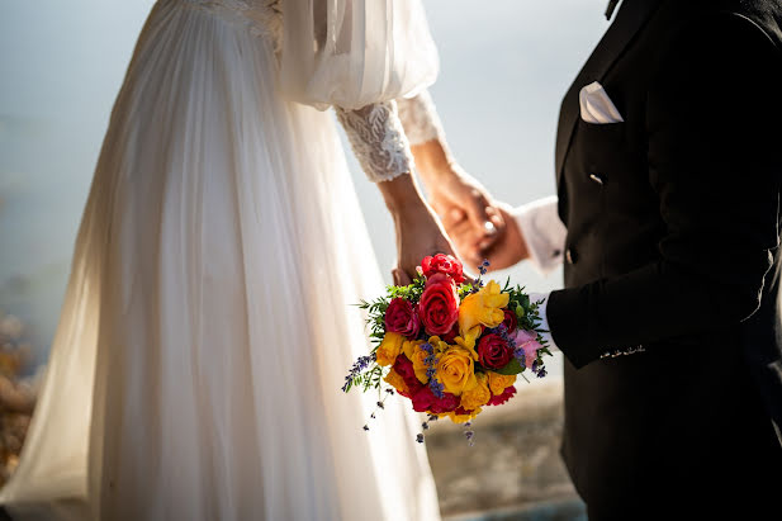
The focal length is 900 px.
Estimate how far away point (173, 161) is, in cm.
132.8
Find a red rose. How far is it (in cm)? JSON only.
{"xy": [439, 304], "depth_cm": 117.1}
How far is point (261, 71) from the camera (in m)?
1.402
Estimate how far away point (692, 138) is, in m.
1.098
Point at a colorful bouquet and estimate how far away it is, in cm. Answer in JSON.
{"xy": [449, 341], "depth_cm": 119.5}
